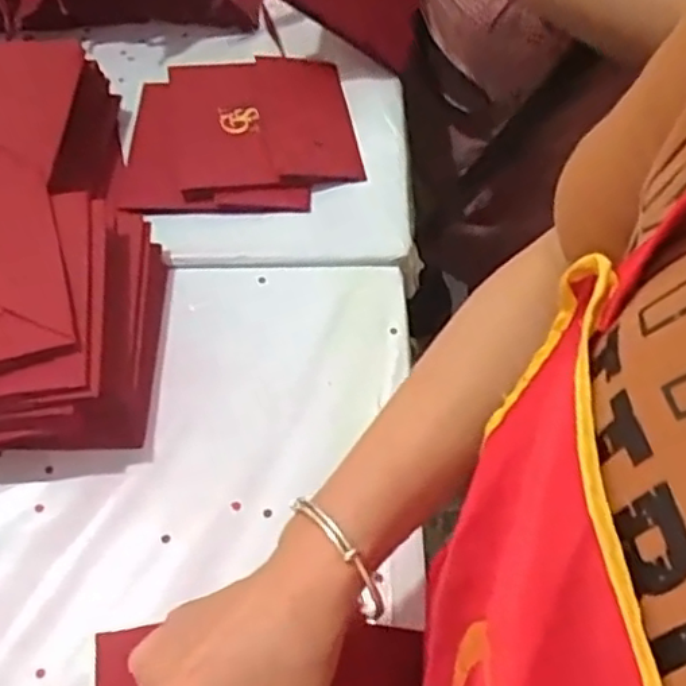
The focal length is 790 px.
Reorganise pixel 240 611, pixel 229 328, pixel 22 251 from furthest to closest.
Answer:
pixel 229 328 > pixel 22 251 > pixel 240 611

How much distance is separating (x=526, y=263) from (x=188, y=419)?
0.791ft

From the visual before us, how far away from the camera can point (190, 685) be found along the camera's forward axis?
0.30 m

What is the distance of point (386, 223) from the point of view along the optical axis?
57.5 centimetres

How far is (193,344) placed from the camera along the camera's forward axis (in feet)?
1.76

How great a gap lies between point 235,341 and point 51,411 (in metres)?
0.14

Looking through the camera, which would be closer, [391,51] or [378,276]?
[378,276]

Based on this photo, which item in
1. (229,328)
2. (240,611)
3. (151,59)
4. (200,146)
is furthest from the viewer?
(151,59)

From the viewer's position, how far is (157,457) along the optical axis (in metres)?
0.48

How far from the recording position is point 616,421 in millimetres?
186

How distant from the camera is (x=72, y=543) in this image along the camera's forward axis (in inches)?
18.09

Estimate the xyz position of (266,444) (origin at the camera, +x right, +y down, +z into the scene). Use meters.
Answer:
(-0.047, 0.062, 0.494)

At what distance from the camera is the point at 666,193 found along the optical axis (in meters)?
0.22

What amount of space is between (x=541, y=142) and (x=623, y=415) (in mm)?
549

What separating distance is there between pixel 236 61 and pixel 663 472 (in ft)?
1.91

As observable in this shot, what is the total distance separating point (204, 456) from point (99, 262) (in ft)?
0.44

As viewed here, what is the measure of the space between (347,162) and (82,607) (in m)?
0.35

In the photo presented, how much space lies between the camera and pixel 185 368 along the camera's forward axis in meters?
0.52

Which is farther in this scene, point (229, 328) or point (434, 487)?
point (229, 328)

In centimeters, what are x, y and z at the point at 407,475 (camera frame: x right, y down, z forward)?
(2.7, 5.5, 33.2)

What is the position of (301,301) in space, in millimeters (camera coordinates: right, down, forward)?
(-29, -29, 552)

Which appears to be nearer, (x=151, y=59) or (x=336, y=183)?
(x=336, y=183)

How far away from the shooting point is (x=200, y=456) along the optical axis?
1.596 feet
